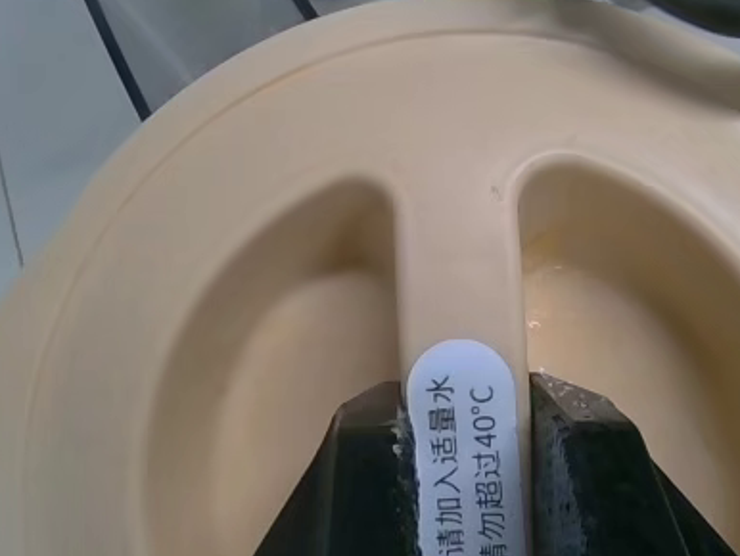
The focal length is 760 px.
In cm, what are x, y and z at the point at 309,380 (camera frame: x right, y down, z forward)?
(-0.9, 1.6, 11.8)

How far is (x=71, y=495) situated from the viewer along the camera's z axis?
0.10 m

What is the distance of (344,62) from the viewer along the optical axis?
0.385 ft

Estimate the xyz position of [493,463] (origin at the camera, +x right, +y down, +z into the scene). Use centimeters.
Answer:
(1.5, 2.2, 8.9)

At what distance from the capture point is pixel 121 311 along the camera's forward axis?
0.359 feet

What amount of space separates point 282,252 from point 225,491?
0.04 m

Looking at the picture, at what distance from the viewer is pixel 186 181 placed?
0.373ft

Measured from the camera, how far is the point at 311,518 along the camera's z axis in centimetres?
7.1

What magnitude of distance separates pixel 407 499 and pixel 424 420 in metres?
0.02

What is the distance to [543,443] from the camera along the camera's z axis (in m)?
0.09

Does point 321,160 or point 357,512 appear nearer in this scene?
point 357,512

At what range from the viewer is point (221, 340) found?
115 millimetres

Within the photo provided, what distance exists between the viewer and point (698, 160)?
0.11 meters

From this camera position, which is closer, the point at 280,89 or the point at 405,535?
the point at 405,535

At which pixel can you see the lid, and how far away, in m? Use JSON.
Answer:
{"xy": [432, 378], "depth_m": 0.094}

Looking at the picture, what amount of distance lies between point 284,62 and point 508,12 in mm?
35

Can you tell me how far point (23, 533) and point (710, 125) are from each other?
11.1cm

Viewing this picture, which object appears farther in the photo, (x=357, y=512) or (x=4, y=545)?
(x=4, y=545)
